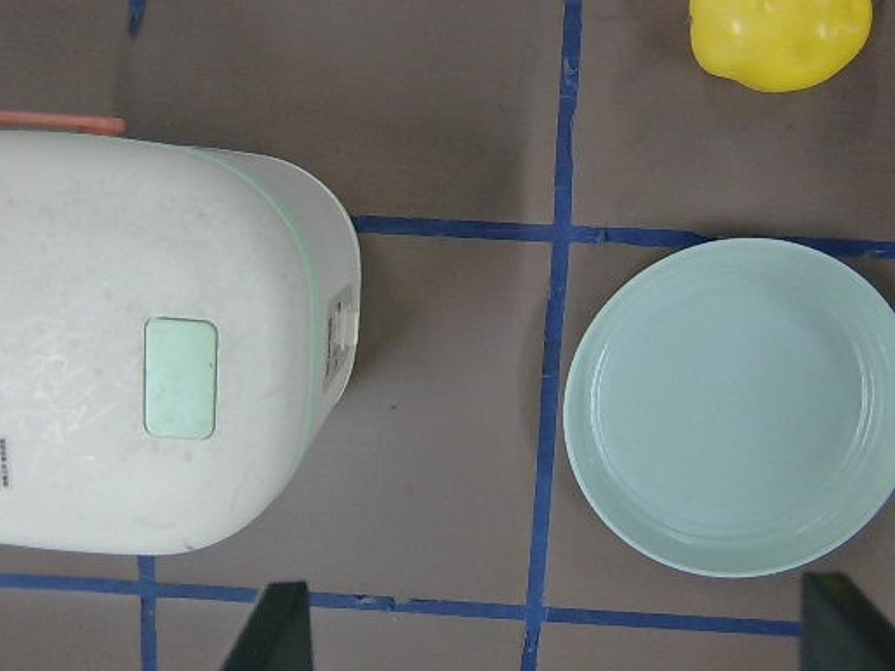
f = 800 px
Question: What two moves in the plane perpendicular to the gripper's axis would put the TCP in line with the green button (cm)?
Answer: Left: 12.6 cm and up: 2.7 cm.

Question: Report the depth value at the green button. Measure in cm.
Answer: 29.2 cm.

